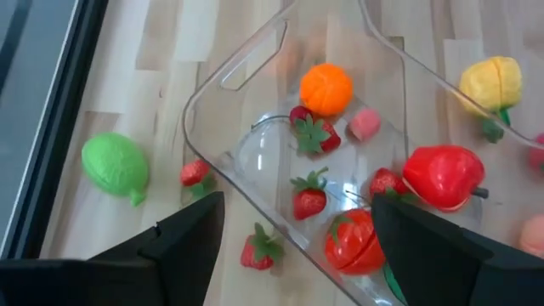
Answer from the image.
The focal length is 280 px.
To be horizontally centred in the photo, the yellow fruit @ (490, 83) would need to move left.
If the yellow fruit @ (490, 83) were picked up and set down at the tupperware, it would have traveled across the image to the left.
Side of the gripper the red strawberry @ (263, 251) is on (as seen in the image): left
